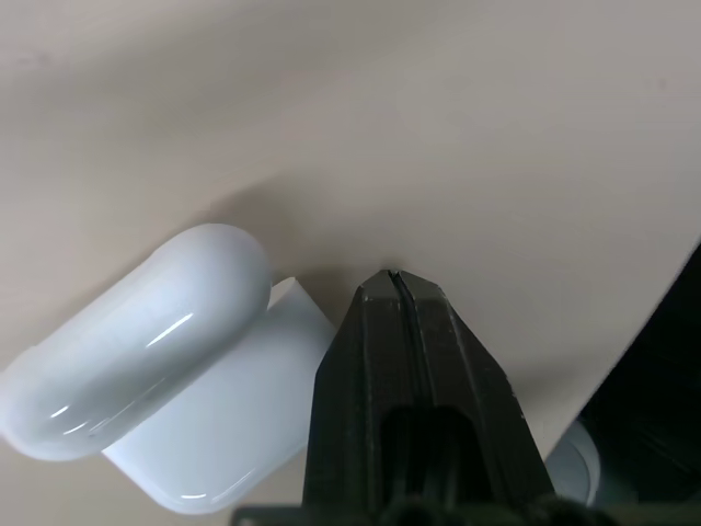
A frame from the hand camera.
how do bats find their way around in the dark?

most of them use echolocation, making calls and listening for the echoes.

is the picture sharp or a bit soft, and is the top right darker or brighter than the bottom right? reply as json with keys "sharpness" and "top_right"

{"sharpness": "a bit soft", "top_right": "brighter"}

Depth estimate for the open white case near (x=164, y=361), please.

7 centimetres.

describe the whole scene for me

a glossy white object in two rounded parts rests on a plain beige surface at the lower left. a black gripper pokes up from the bottom of the frame, just right of it. past the surface's edge on the right it's very dark, with a bit of something pale and rounded showing near the bottom.

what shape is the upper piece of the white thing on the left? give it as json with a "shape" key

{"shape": "elongated with rounded ends, like a pill"}

